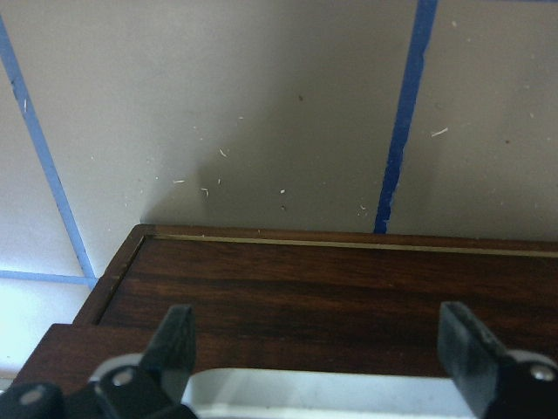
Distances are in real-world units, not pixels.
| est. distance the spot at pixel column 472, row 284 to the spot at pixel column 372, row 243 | 6.7 cm. |
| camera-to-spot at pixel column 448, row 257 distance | 27.6 cm. |
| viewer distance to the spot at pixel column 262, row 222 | 29.9 cm. |
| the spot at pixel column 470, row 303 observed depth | 24.4 cm. |
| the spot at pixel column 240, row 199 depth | 28.9 cm. |
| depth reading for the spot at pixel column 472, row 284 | 25.7 cm. |
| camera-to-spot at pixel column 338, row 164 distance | 26.5 cm. |
